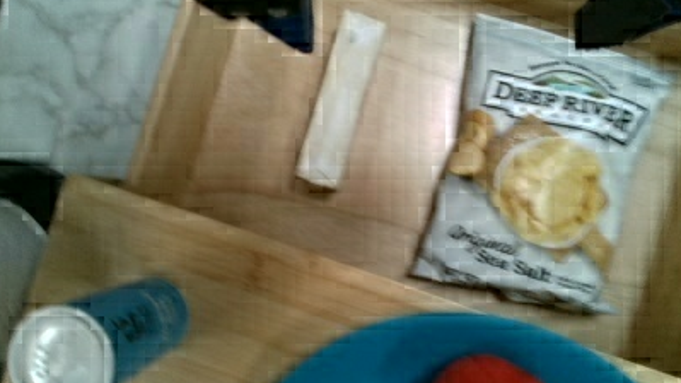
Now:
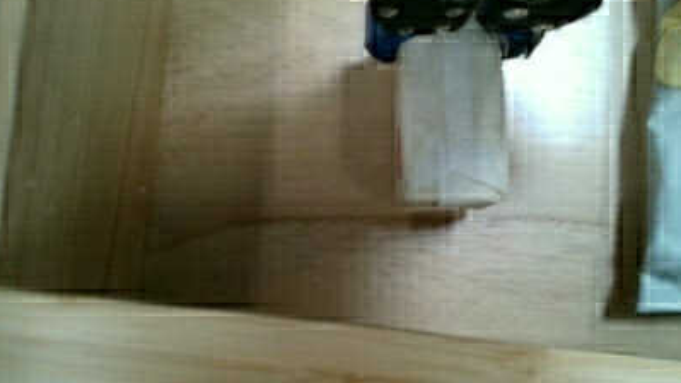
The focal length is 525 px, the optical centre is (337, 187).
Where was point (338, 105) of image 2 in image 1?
[298, 139]
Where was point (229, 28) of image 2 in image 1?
[252, 87]
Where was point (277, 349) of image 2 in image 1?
[231, 237]
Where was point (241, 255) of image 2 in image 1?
[232, 204]
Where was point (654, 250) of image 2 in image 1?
[426, 246]
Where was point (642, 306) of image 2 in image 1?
[415, 272]
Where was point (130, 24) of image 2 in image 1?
[203, 85]
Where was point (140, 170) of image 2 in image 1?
[192, 151]
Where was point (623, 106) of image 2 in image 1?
[441, 173]
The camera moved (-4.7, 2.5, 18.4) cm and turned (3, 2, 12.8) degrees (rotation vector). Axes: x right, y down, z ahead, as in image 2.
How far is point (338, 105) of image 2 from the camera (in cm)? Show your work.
Match in image 1: (298, 139)
Lens distortion: small
Without the rotation = (298, 139) rotated by (-3, -2, -12.8) degrees = (273, 178)
Shift in y = 178 − 105 = 73 px
Pixels from centre = 178 − 187 = -9 px
Depth = (focal length × move down − pixels from centre × move ahead) / shift = (525 × 2.5 − (-9) × 18.4) / 73 = (1312.5 − (-165.6)) / 73 = 1478.1 / 73 = 20.2 cm
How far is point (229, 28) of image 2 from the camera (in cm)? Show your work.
Match in image 1: (252, 87)
Lens distortion: small
Without the rotation = (252, 87) rotated by (-3, -2, -12.8) degrees = (217, 138)
Shift in y = 138 − 28 = 110 px
Pixels from centre = 138 − 187 = -49 px
Depth = (focal length × move down − pixels from centre × move ahead) / shift = (525 × 2.5 − (-49) × 18.4) / 110 = (1312.5 − (-901.6)) / 110 = 2214.1 / 110 = 20.1 cm
